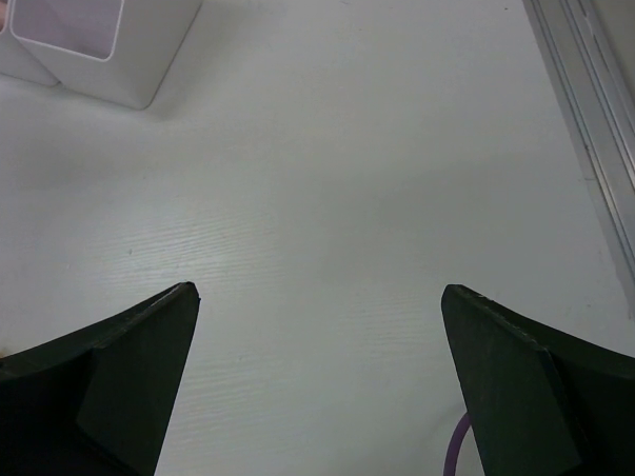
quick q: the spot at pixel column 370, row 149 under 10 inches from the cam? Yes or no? no
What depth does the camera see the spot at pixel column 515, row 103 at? 37.6 centimeters
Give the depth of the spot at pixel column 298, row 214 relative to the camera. 35.2 centimeters
